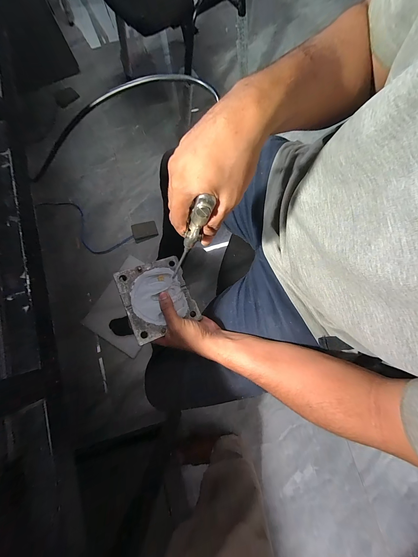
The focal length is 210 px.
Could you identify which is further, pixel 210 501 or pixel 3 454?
pixel 3 454

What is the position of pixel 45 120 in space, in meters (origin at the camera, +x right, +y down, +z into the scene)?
(-0.828, -0.800, 1.075)

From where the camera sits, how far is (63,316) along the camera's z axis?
0.839 meters

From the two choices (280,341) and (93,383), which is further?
(93,383)

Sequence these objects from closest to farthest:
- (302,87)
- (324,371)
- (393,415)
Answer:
(302,87) → (393,415) → (324,371)

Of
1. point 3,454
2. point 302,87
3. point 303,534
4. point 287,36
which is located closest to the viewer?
point 302,87

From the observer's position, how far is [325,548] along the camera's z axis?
72.8cm

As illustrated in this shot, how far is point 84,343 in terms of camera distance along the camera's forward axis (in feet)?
2.769

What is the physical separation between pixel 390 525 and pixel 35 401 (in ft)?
4.374

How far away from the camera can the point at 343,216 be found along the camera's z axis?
0.739ft

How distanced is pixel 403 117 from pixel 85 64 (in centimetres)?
166.5

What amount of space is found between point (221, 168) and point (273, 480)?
103.8 centimetres

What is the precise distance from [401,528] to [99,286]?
58.95 inches

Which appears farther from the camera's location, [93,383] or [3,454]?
[93,383]

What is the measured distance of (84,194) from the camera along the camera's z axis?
100.1cm

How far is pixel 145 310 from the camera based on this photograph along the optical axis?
0.347 m

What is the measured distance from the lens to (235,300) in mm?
390

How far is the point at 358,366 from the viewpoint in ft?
0.912

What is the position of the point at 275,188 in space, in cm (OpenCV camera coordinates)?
(11.5, -15.6, 36.7)

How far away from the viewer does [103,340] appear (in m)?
0.869

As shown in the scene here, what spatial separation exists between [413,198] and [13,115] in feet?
4.969

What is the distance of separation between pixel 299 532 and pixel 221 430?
409 millimetres

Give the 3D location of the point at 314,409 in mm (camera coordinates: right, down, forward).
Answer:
(131, 162, 262)
